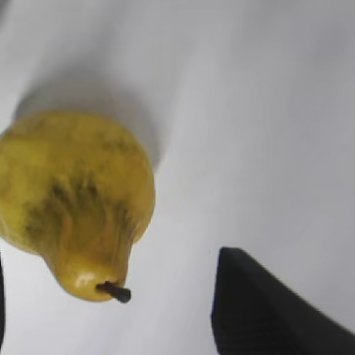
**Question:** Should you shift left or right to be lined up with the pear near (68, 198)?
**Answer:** Left.

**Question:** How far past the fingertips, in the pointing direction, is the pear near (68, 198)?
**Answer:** 0.057 m.

